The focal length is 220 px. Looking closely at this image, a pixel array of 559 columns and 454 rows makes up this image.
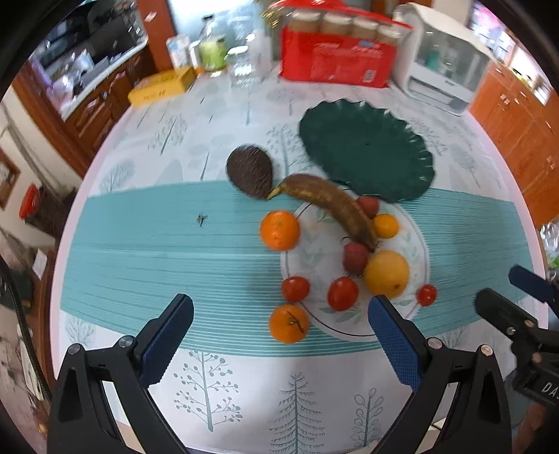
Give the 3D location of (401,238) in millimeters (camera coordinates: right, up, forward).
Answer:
(168, -2, 260)

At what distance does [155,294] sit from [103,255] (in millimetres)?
130

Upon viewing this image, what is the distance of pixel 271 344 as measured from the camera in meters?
0.214

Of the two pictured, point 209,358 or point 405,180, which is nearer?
point 209,358

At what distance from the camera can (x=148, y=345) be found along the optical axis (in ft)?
0.216

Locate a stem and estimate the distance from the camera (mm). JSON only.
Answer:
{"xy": [295, 321], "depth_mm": 190}

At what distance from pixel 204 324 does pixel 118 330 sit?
13.6 cm

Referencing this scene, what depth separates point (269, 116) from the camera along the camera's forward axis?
36.3 cm

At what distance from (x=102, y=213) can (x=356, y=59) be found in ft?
2.045

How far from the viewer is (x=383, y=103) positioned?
39.6cm

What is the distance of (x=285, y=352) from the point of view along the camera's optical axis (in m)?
0.210

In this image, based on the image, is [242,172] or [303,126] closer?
[242,172]

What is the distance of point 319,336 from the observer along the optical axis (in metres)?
0.216

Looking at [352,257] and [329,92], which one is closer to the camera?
[352,257]

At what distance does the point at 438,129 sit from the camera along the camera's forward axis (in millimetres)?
367

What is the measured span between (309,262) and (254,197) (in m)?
0.106

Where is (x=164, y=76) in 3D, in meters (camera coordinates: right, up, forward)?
(-0.320, 0.449, 0.413)

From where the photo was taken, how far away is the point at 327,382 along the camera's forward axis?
0.193 meters
